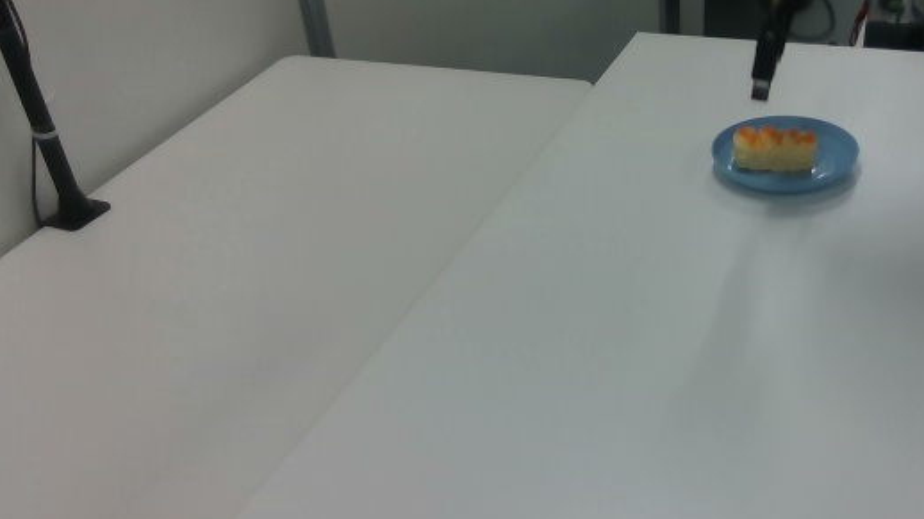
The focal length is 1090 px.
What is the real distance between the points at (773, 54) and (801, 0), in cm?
6.9
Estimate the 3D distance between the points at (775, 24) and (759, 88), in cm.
8.3
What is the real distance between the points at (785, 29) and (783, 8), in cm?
4.1
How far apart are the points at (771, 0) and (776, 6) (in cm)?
0.9
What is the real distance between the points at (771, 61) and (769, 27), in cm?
4.2
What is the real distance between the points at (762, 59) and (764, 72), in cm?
2.1
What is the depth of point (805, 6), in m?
1.29
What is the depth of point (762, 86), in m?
1.35
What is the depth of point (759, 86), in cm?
134.8
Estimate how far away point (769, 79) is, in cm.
131.6
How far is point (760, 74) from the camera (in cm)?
131.8
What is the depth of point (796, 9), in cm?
129.0
